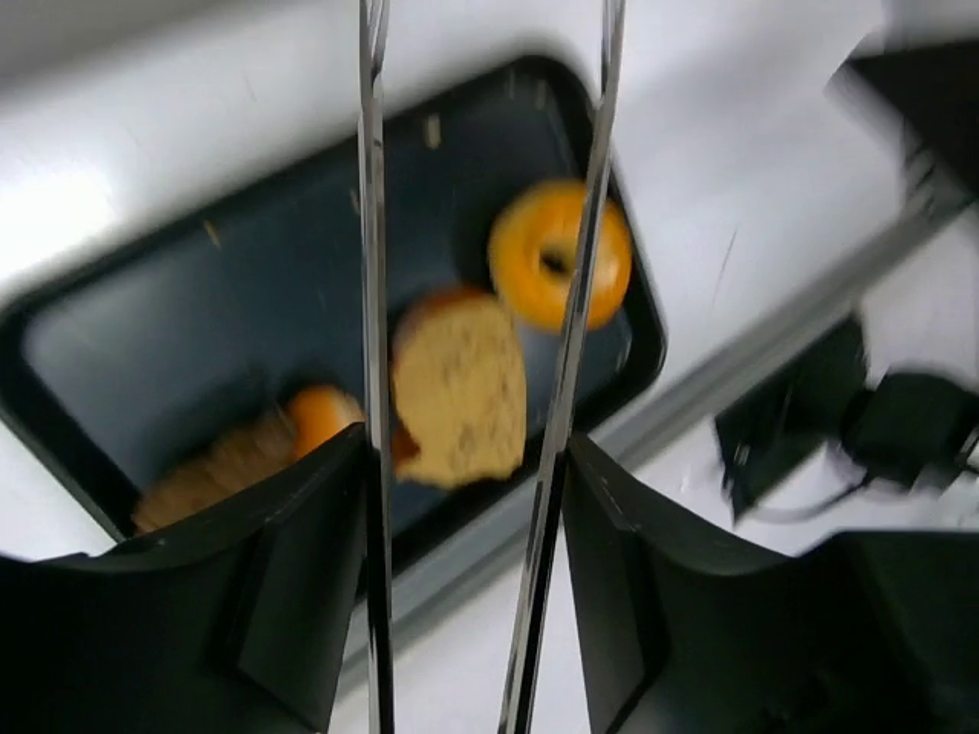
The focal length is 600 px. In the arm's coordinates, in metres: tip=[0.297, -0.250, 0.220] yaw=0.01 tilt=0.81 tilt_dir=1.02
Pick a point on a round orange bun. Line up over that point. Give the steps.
Round orange bun: at (536, 233)
Where the gripper would land: (297, 330)
Gap right in the picture: about 0.127 m
Gap up in the picture: about 0.052 m
Picture right, in the arm's axes = (cos(yaw), sin(yaw)) = (cos(0.01), sin(0.01)) = (1.000, 0.010)
Picture up, in the arm's axes = (-sin(yaw), cos(yaw)) = (-0.010, 1.000)
Move = gap right * picture right + gap up * picture up = 0.127 * (1.000, 0.010) + 0.052 * (-0.010, 1.000) = (0.126, 0.053) m
New position = tip + move = (0.297, -0.250) + (0.126, 0.053) = (0.423, -0.197) m
Length of the move = sqrt(0.126^2 + 0.053^2) = 0.137 m
Lined up to begin with (within 0.02 m)? 0.137 >= 0.02, so no
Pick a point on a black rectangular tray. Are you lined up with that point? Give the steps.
Black rectangular tray: at (138, 355)
Where the gripper would land: (297, 330)
Gap right in the picture: about -0.077 m
Gap up in the picture: about -0.007 m
Picture right, in the arm's axes = (cos(yaw), sin(yaw)) = (cos(0.01), sin(0.01)) = (1.000, 0.010)
Picture up, in the arm's axes = (-sin(yaw), cos(yaw)) = (-0.010, 1.000)
Move = gap right * picture right + gap up * picture up = -0.077 * (1.000, 0.010) + (-0.007) * (-0.010, 1.000) = (-0.077, -0.008) m
New position = tip + move = (0.297, -0.250) + (-0.077, -0.008) = (0.220, -0.258) m
Length of the move = sqrt((-0.077)^2 + (-0.008)^2) = 0.077 m
Lined up (within 0.02 m)? 0.077 >= 0.02, so no
